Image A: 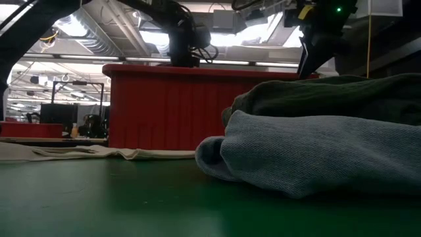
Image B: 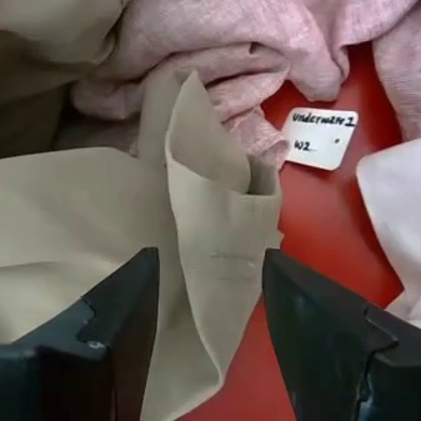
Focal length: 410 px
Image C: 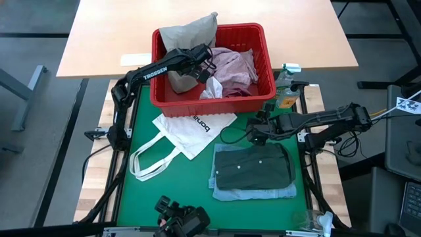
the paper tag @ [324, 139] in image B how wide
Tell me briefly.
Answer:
Close to 3.9 centimeters.
